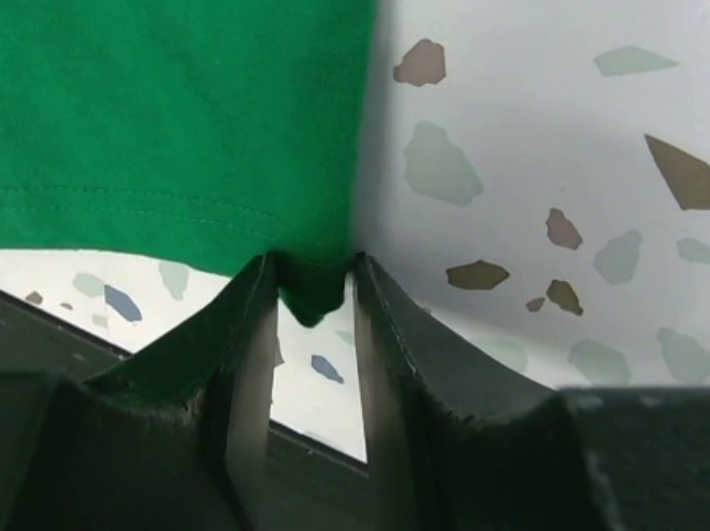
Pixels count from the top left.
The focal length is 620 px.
Query: Quick one: lateral offset from the jaws to the green cloth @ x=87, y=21 (m)? Round it. Return JSON. Positive means right.
Result: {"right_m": -0.05}
Query: how far do I still have to push forward to be even with the green cloth
Report lengths in m. Round it. Return JSON.
Result: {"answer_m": 0.03}
